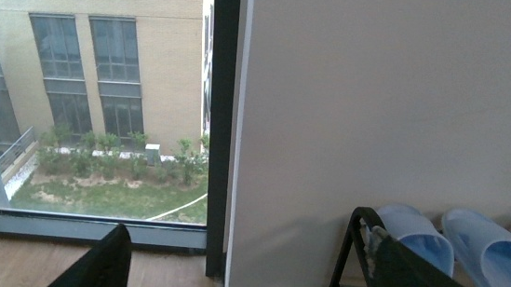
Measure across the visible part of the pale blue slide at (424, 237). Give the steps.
Physical size ≈ 12.4 cm
Opposite edges: (383, 207), (453, 259)
Apparent size = √((453 - 383)² + (259 - 207)²) = 87 px
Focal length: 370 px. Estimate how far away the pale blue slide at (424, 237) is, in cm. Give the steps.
Depth = focal length × physical size / apparent size = 370 × 12.4 / 87 = 52.7 cm
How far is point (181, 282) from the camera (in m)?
1.127
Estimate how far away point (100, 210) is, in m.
1.250
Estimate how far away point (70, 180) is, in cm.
118.4
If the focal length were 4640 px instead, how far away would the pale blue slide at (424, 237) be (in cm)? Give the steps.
Depth = focal length × physical size / apparent size = 4640 × 12.4 / 87 = 661.3 cm
